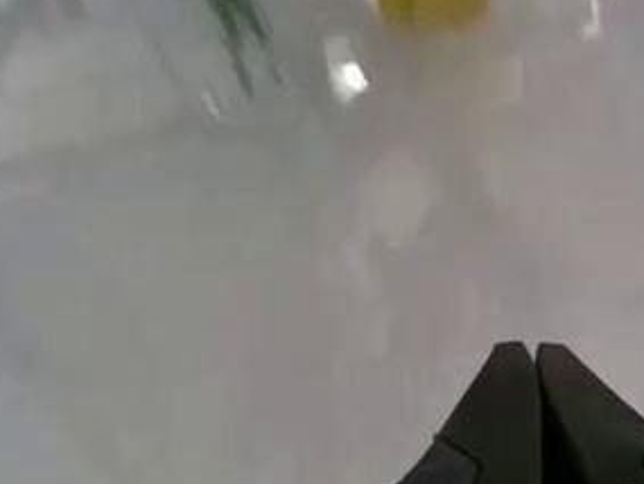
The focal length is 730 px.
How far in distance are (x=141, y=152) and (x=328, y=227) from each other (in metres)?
0.107

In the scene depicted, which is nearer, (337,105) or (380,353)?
(380,353)

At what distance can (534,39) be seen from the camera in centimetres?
34.5

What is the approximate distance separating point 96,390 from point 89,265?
6.1cm

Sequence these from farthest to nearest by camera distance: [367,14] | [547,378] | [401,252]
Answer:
[367,14], [401,252], [547,378]

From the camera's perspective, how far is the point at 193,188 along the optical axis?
30.3 centimetres

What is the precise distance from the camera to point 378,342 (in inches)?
8.57

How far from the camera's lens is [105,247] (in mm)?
284

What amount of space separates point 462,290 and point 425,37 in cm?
18.7

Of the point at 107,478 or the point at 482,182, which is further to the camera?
the point at 482,182

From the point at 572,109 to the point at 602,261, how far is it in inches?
3.70

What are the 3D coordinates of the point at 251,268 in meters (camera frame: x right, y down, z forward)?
(-0.022, 0.009, 0.257)

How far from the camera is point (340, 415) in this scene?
0.658ft

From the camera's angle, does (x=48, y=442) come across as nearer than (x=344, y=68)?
Yes

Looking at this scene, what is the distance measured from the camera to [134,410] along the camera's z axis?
0.721 ft

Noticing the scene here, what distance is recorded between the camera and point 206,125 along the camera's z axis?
33.8 centimetres

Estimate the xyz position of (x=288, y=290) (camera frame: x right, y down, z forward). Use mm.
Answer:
(-10, 16, 244)

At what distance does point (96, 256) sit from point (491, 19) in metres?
0.226

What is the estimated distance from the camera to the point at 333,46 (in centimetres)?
37.8

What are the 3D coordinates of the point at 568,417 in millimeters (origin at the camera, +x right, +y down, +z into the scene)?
(27, 19, 75)

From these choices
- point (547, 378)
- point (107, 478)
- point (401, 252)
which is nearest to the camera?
point (547, 378)

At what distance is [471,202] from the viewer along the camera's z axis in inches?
10.26

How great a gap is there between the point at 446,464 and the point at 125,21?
42.4cm
